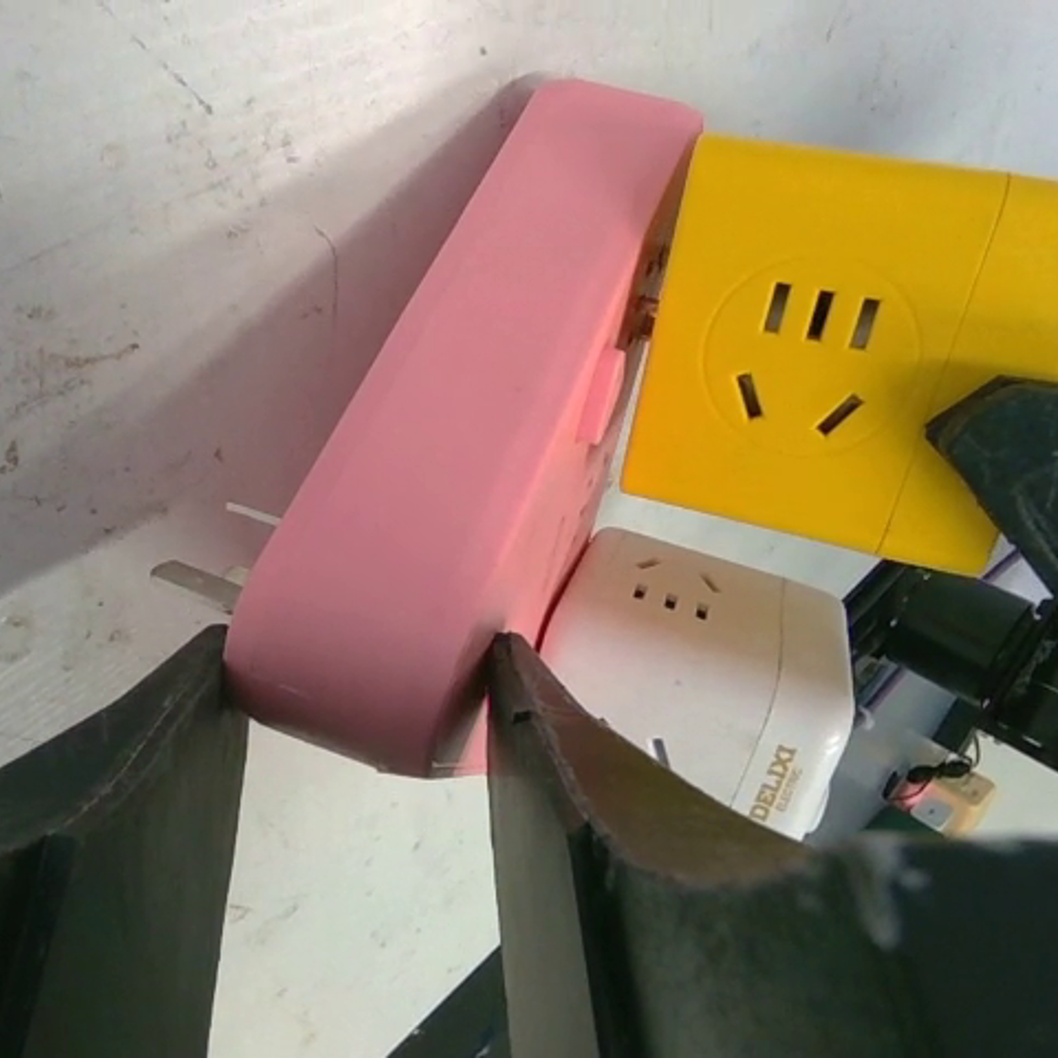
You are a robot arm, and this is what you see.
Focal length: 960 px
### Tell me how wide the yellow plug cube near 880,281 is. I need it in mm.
51

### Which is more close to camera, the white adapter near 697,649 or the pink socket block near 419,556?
pink socket block

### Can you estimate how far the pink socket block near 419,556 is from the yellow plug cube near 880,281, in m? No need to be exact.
0.08

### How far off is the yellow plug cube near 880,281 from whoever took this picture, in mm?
137

